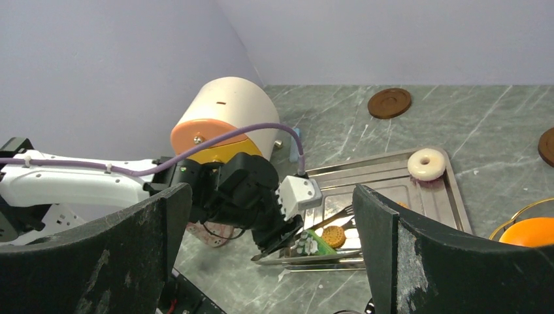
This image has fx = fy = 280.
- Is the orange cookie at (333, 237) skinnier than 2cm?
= Nope
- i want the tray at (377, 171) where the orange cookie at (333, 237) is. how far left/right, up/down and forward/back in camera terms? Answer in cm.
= 11.1 to the left, 12.5 down and 7.0 back
